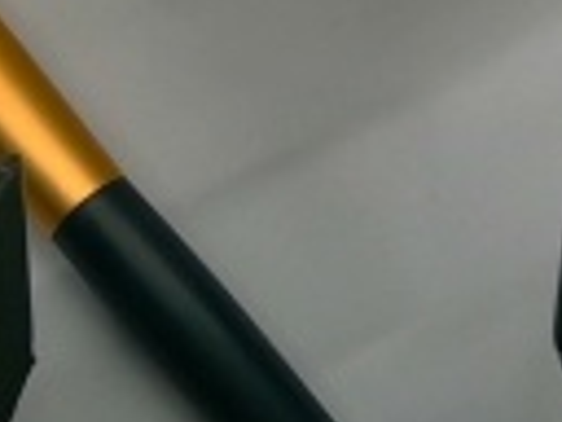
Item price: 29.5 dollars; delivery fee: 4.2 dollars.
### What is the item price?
29.5 dollars

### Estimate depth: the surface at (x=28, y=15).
Roughly 0.135 m

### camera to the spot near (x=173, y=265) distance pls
Roughly 0.123 m

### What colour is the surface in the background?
The surface in the background is grey.

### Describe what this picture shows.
A close-up shows part of a slim cylindrical object, one section shiny gold-orange and the other dark, lying diagonally over a plain, softly creased surface, with dark shapes at the left and right edges.

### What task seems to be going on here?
A gripper seems to be positioned around a stick-like object, perhaps to pick it up.

